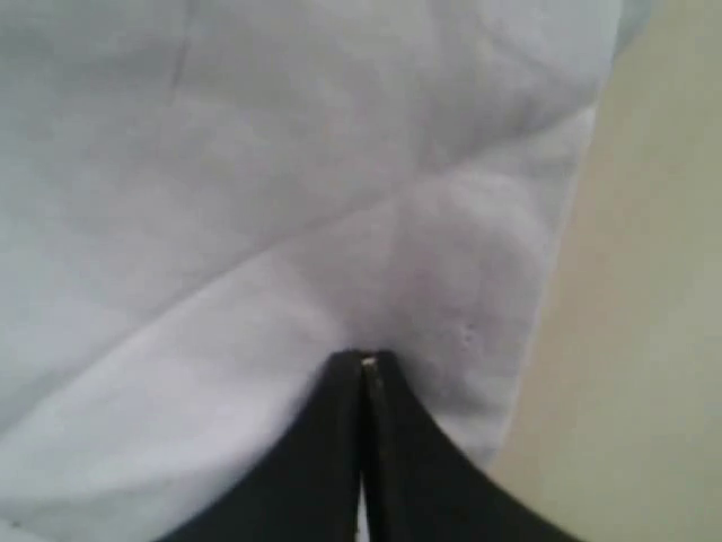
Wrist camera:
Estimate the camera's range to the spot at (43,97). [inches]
Estimated at 3.4 in.
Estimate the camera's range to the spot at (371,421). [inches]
Estimated at 3.7 in.
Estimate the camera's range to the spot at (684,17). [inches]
Estimated at 4.7 in.
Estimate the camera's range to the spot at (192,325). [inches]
Estimated at 4.2 in.
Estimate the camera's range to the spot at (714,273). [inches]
Estimated at 5.4 in.
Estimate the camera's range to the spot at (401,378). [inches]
Estimated at 4.0 in.
